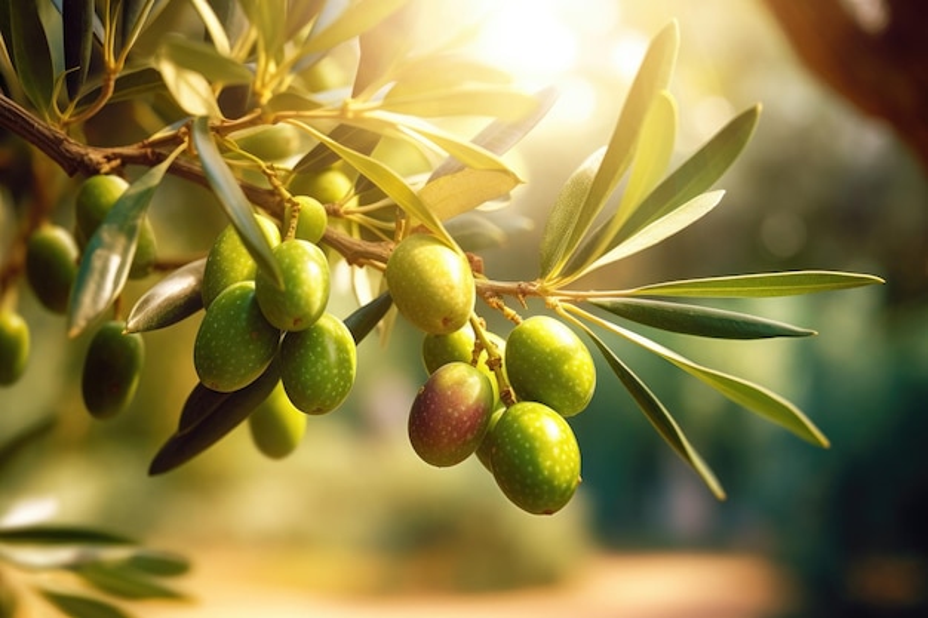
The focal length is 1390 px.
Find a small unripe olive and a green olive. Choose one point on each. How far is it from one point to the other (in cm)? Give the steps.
Small unripe olive: pixel (535, 458), depth: about 27.9 cm
Green olive: pixel (234, 340), depth: about 27.1 cm
Offset in the image plane: about 6.4 cm
Depth offset = 27.9 - 27.1 = 0.8 cm
Straight-line distance = sqrt(offset in the image plane^2 + depth offset^2) = sqrt(6.4^2 + 0.8^2) = 6.4 cm
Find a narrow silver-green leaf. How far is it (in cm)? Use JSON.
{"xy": [759, 285], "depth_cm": 29.6}
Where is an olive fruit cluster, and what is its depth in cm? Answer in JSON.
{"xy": [273, 331], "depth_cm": 28.2}
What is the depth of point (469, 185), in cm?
28.9
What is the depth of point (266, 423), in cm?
36.6
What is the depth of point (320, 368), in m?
0.28
